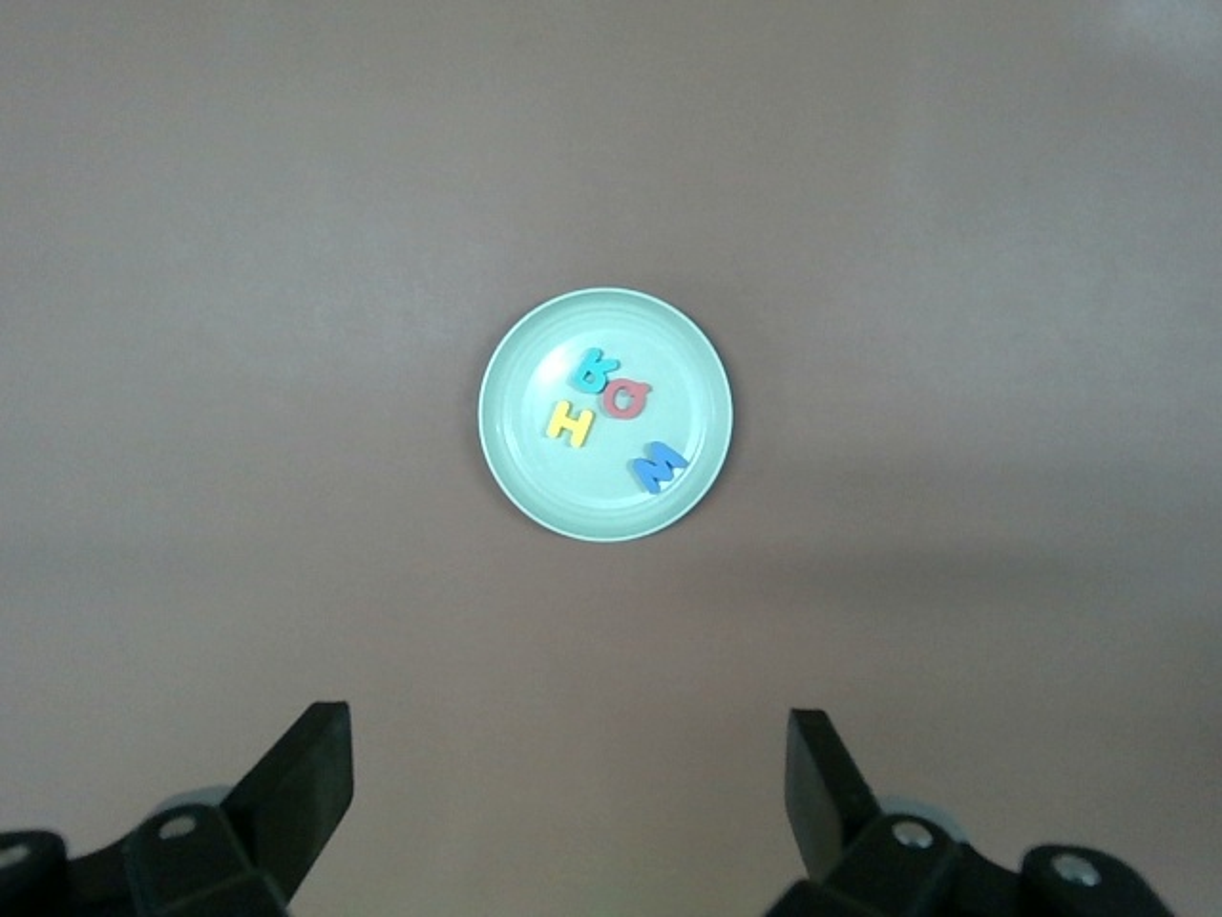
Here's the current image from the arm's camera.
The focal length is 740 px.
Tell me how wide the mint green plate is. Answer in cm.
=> approx. 20.2 cm
